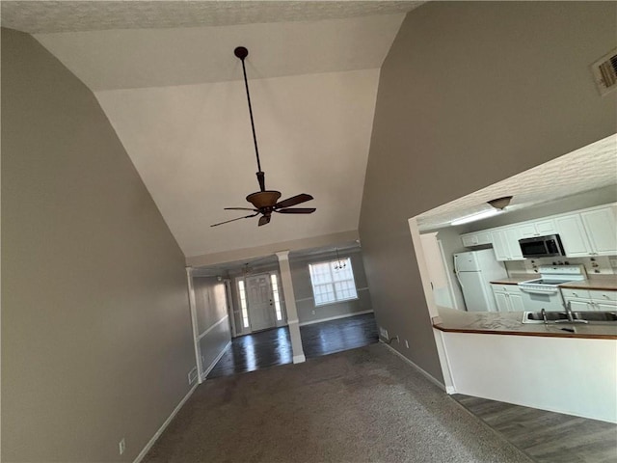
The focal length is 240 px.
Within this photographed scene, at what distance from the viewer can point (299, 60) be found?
268cm

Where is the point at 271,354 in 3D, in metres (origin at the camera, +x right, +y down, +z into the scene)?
(-0.91, 3.00, 5.93)

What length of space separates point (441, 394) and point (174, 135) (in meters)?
4.69

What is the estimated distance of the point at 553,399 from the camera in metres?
2.39

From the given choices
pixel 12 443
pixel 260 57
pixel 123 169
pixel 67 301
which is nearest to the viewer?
pixel 12 443

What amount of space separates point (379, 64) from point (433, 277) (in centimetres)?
290

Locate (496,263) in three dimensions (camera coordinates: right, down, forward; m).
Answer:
(4.06, 0.70, 5.27)

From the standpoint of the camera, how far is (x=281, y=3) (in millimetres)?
1896

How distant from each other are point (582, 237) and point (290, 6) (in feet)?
16.2

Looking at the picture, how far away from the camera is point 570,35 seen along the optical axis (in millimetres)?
1239

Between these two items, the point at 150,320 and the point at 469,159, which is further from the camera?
the point at 150,320

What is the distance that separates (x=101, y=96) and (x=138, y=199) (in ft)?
4.06

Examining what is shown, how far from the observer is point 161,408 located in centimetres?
319

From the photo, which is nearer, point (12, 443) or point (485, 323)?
point (12, 443)

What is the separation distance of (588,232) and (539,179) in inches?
101

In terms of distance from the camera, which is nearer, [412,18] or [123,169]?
[412,18]

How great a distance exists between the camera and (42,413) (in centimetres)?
166

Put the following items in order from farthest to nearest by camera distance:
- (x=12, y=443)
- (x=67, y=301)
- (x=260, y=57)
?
(x=260, y=57) > (x=67, y=301) > (x=12, y=443)

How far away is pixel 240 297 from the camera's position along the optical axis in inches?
350

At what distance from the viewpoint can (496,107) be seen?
1711mm

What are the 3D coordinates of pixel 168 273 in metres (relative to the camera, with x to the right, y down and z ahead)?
(-2.33, 0.70, 4.03)

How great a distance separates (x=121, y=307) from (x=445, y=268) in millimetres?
6141

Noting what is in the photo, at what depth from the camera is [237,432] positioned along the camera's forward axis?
291 cm
